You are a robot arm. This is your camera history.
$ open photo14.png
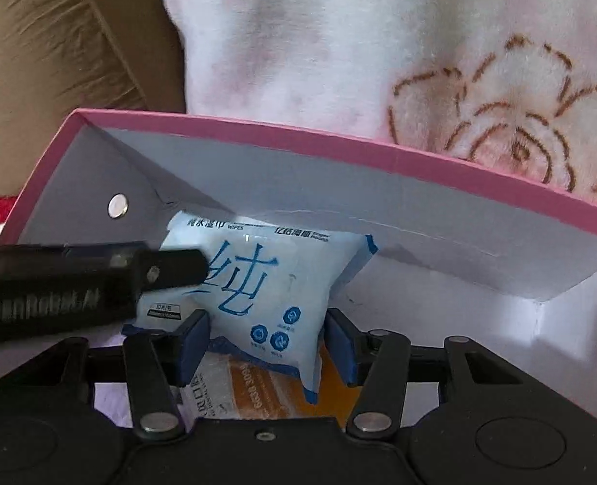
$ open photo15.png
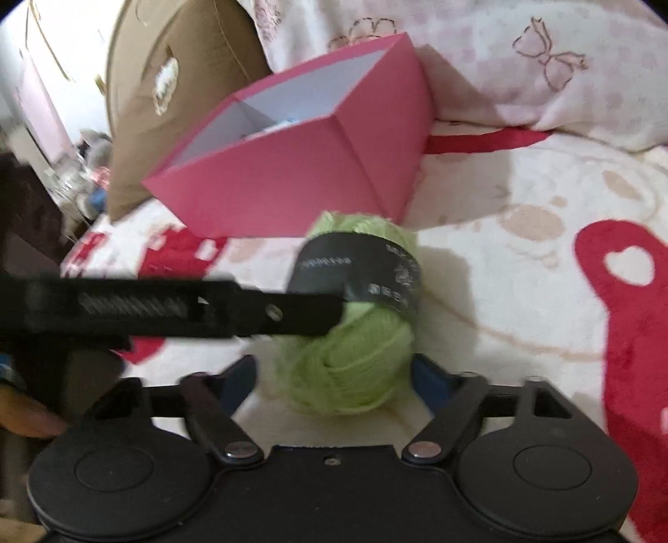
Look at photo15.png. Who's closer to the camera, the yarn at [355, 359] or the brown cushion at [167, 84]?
yarn
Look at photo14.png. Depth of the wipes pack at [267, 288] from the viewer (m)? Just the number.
0.132
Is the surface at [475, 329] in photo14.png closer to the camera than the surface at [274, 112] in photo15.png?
Yes.
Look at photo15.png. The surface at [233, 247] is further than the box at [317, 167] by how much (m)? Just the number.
0.137
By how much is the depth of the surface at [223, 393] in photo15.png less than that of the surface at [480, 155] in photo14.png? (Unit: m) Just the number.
0.020
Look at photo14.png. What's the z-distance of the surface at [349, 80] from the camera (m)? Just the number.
0.125
